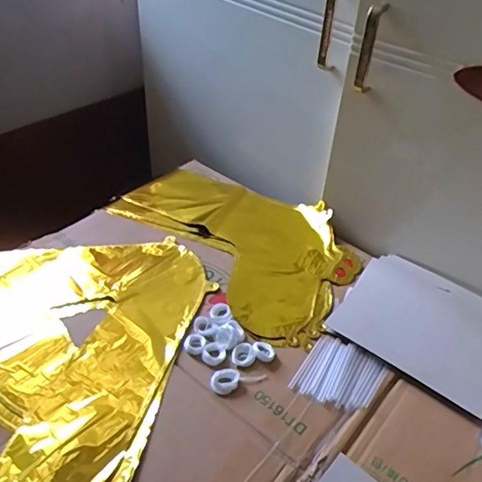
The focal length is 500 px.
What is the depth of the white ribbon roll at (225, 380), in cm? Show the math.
Edges: (209, 382), (239, 382)
Physical span ≈ 3.1 cm
Apparent span = 239 - 209 = 30 px
Depth = focal length · physical span / apparent span = 500 · 3.1 / 30 = 51.7 cm
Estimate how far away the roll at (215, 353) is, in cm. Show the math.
Edges: (201, 354), (226, 354)
Physical span ≈ 2.9 cm
Apparent span = 226 - 201 = 25 px
Depth = focal length · physical span / apparent span = 500 · 2.9 / 25 = 58.0 cm
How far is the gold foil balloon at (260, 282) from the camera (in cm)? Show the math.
Edges: (136, 188), (312, 344)
Physical span ≈ 34.1 cm
Apparent span = √((312 - 136)² + (344 - 188)²) = 235 px
Depth = focal length · physical span / apparent span = 500 · 34.1 / 235 = 72.6 cm
